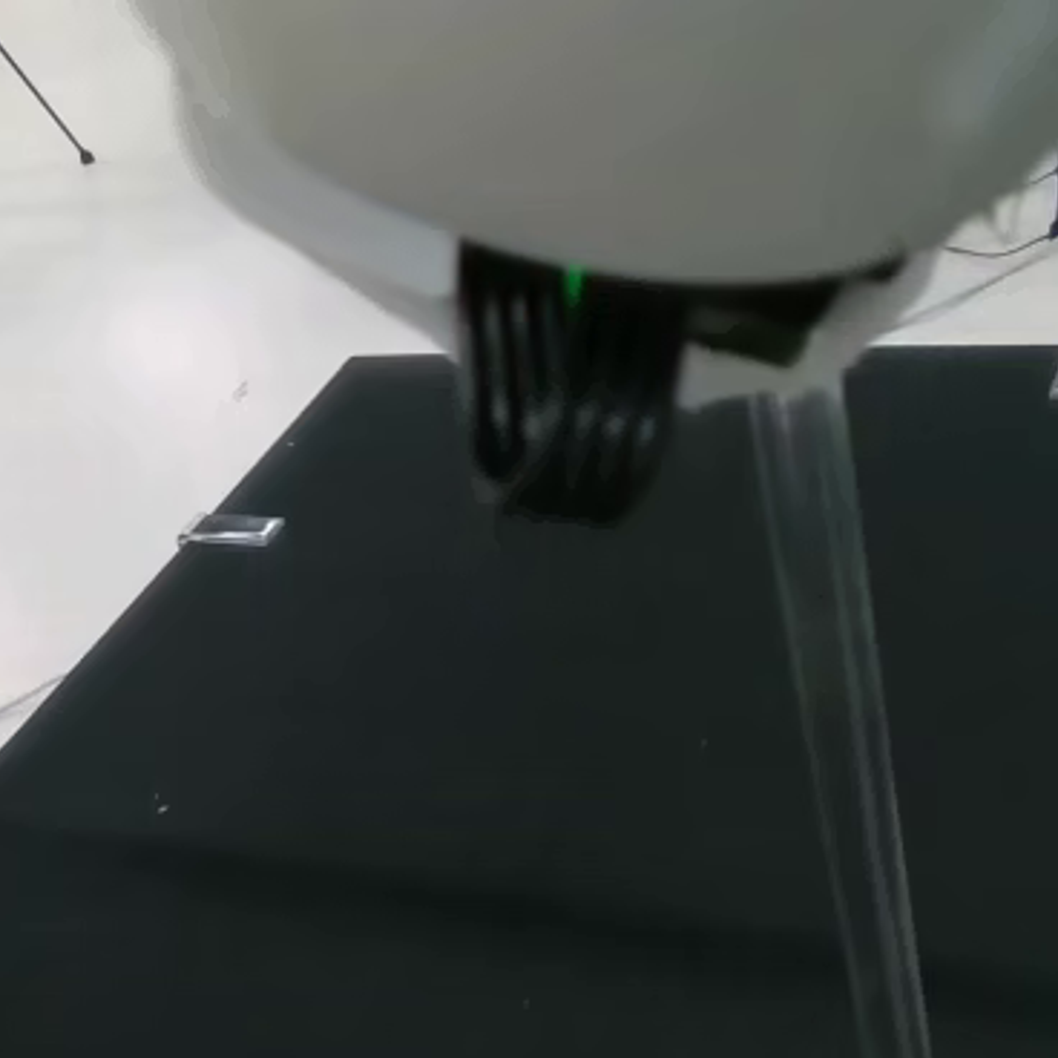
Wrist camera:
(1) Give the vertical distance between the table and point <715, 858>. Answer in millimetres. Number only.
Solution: 0
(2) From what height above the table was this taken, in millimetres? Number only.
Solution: 377
